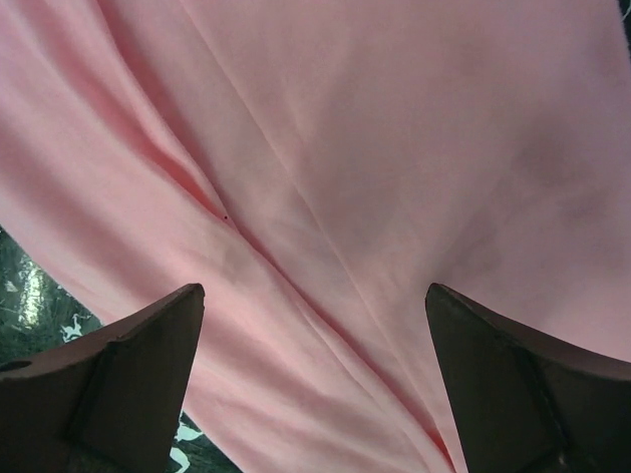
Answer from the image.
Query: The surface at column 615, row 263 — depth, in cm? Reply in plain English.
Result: The distance between the lens and the surface at column 615, row 263 is 14.0 cm.
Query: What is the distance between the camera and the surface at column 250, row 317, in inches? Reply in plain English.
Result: The surface at column 250, row 317 has a depth from the camera of 7.0 in.
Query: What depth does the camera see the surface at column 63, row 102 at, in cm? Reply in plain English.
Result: The surface at column 63, row 102 appears at a camera distance of 14.1 cm.
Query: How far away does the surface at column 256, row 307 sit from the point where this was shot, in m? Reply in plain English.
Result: The distance from the camera to the surface at column 256, row 307 is 0.175 m.
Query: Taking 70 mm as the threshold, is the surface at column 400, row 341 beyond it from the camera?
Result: Yes
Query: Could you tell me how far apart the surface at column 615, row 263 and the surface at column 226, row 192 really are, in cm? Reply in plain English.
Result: The surface at column 615, row 263 and the surface at column 226, row 192 are 14.6 cm apart.
